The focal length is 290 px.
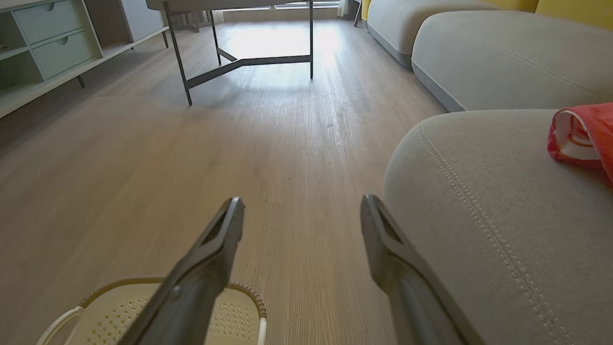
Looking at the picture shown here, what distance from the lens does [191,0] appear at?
3.746 feet

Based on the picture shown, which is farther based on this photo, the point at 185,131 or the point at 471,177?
the point at 185,131

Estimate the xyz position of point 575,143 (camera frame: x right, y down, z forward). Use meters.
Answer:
(0.284, -0.031, 0.305)

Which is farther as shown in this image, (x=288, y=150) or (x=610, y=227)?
(x=288, y=150)

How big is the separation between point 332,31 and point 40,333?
2.727 meters

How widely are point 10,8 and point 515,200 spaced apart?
5.590 ft

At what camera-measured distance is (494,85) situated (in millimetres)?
858

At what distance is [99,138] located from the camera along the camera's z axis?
1189 millimetres

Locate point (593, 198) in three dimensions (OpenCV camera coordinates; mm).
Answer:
(271, 25, 274)

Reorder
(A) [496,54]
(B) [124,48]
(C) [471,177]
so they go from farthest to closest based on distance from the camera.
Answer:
(B) [124,48] > (A) [496,54] > (C) [471,177]

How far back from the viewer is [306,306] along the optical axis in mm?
599

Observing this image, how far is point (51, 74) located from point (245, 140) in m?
1.020

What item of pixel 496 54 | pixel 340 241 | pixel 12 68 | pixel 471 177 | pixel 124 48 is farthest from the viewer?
pixel 124 48

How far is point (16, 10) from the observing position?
1.074 metres

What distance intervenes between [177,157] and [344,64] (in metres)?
1.228

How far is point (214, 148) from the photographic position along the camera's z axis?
108.6 centimetres

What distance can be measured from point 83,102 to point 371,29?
2041 mm

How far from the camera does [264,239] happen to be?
73.7cm

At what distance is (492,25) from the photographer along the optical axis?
3.379 feet

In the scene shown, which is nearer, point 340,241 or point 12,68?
point 340,241

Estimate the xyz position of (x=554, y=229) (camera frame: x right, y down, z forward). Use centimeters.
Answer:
(22.1, 5.1, 26.3)

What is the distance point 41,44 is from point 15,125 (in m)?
0.433

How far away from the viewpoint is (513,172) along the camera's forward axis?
0.330 metres
